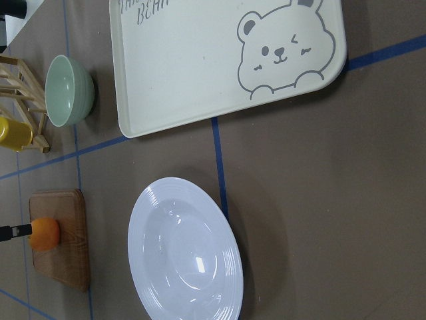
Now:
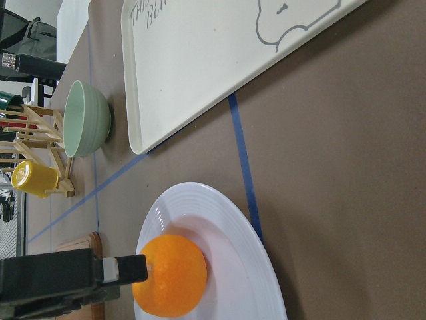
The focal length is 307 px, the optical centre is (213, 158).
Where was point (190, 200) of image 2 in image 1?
[179, 190]
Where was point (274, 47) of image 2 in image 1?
[249, 93]
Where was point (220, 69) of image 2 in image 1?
[206, 92]
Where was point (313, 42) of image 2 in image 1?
[276, 101]
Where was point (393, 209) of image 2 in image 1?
[306, 217]
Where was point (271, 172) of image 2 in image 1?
[238, 179]
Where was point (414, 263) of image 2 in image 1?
[312, 247]
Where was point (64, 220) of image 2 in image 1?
[37, 171]
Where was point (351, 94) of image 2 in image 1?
[294, 145]
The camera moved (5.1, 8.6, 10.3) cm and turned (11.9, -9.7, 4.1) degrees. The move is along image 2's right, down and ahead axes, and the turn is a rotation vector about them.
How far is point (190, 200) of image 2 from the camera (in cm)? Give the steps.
Same point in image 1: (179, 190)
Lens distortion: small
Corrected for the turn = (179, 190) rotated by (-11.9, 9.7, -4.1) degrees = (236, 257)
Shift in y = 257 − 200 = 57 px
Pixels from centre = 257 − 158 = 99 px
Depth = (focal length × move down − pixels from centre × move ahead) / shift = (307 × 8.6 − 99 × 10.3) / 57 = (2640.2 − 1019.7) / 57 = 1620.5 / 57 = 28.4 cm
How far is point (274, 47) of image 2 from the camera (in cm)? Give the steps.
Same point in image 1: (249, 93)
Lens distortion: small
Corrected for the turn = (249, 93) rotated by (-11.9, 9.7, -4.1) degrees = (299, 152)
Shift in y = 152 − 47 = 105 px
Pixels from centre = 152 − 158 = -6 px
Depth = (focal length × move down − pixels from centre × move ahead) / shift = (307 × 8.6 − (-6) × 10.3) / 105 = (2640.2 − (-61.8)) / 105 = 2702 / 105 = 25.7 cm
